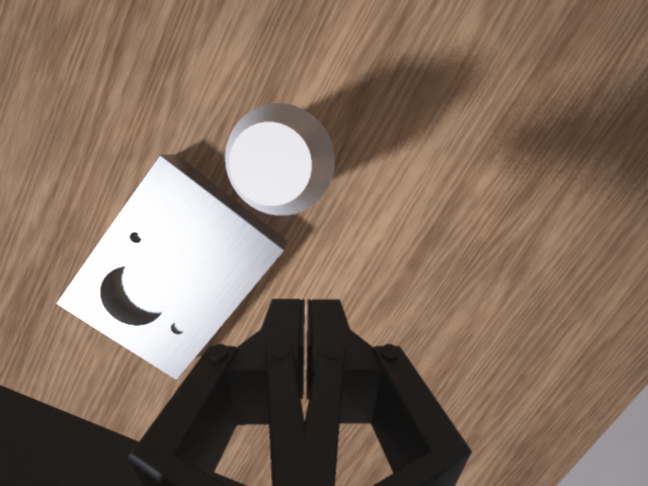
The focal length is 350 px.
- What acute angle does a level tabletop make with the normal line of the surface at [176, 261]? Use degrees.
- 90 degrees.
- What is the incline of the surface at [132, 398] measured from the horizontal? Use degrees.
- 0 degrees.
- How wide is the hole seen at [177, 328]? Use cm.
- 1.0 cm.
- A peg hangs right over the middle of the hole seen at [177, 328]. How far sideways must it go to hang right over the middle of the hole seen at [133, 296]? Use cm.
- 3.8 cm.
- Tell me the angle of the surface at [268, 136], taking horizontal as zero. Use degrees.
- 0 degrees.
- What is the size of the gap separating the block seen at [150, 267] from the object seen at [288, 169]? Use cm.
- 2.5 cm.
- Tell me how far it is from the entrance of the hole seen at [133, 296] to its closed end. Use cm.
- 1.4 cm.
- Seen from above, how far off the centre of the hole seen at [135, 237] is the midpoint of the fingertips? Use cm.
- 11.7 cm.
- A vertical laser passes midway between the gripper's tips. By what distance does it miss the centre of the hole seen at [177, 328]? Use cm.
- 11.8 cm.
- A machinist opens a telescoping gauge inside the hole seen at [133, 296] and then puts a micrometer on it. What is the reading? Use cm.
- 4.6 cm.
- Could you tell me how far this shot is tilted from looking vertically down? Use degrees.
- 15 degrees.
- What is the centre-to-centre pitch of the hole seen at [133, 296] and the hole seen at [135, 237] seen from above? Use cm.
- 4.3 cm.
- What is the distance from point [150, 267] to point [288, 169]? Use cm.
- 16.2 cm.
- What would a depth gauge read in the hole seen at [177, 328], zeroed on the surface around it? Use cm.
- 0.3 cm.
